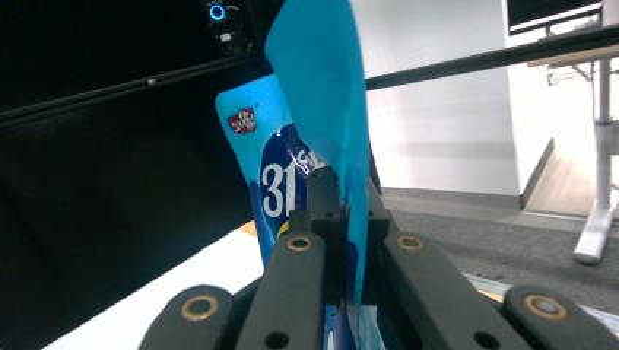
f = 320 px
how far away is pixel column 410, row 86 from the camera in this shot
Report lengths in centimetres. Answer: 157.5
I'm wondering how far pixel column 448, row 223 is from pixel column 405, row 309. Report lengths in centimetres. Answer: 162.7
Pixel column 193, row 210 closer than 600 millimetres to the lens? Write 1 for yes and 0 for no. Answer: 0
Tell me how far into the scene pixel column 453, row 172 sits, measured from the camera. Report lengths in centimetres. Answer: 165.1
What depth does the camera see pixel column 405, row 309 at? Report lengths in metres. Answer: 0.064
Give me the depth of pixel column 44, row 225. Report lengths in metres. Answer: 1.048
